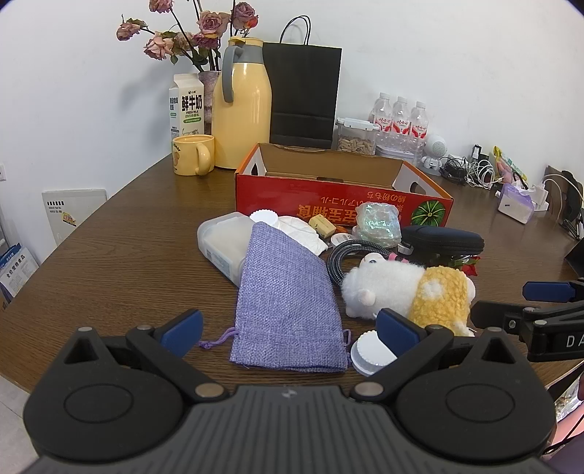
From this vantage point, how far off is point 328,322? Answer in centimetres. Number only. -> 22.9
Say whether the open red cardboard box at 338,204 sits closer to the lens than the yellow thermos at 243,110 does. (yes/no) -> yes
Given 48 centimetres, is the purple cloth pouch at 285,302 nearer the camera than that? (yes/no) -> yes
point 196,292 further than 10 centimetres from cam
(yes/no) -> yes
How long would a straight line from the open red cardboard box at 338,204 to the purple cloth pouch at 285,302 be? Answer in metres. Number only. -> 0.191
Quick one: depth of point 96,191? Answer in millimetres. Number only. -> 860
